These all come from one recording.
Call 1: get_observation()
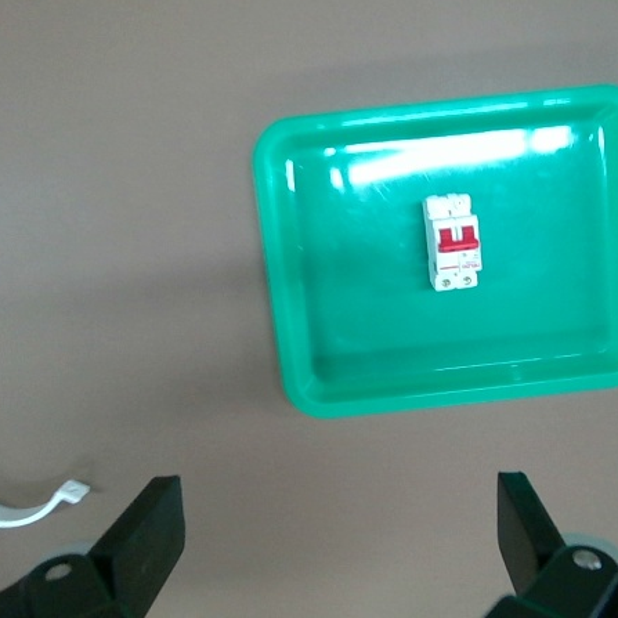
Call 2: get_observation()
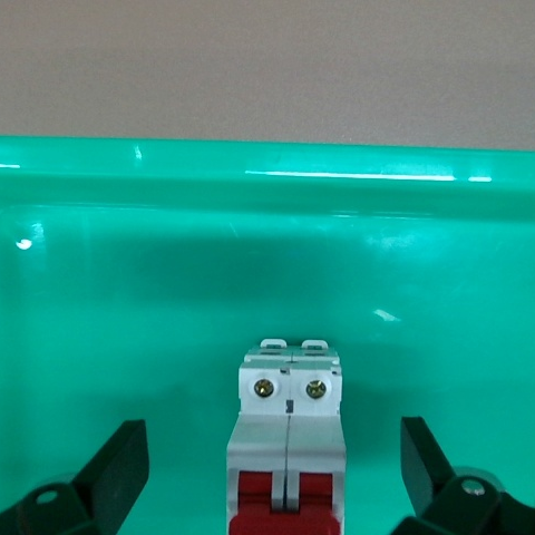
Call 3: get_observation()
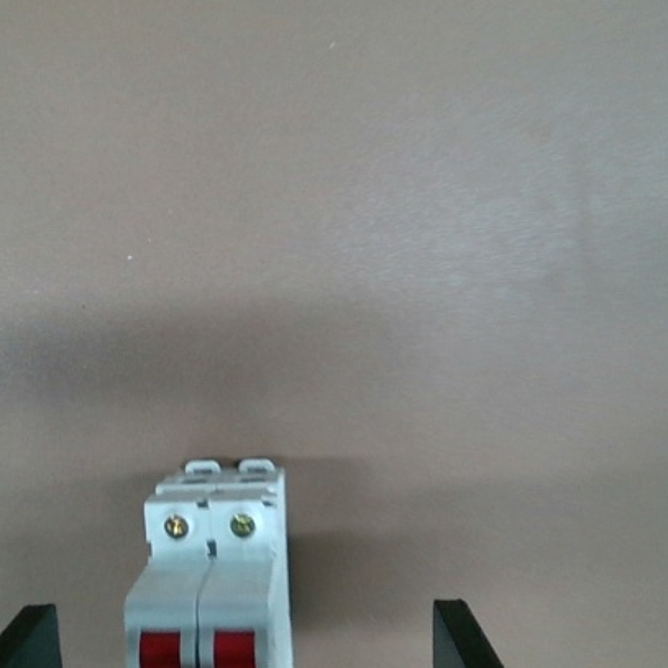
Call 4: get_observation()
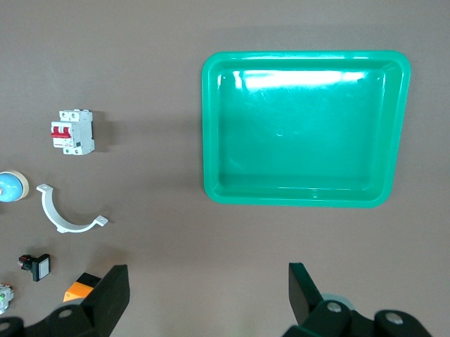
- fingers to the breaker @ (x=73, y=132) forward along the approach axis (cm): 31.2
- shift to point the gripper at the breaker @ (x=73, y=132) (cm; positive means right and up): -24.8, 8.8
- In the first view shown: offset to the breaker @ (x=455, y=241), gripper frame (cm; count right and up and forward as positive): 7.6, 6.6, 26.4
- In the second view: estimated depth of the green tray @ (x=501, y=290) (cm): 18.6
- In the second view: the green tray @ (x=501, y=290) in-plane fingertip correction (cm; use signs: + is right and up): 9.7, 4.8
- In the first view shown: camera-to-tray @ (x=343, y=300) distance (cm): 49.3
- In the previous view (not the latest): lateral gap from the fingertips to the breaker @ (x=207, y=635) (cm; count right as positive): -0.9
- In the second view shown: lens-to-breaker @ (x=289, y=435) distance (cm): 13.8
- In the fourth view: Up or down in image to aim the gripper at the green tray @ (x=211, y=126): up
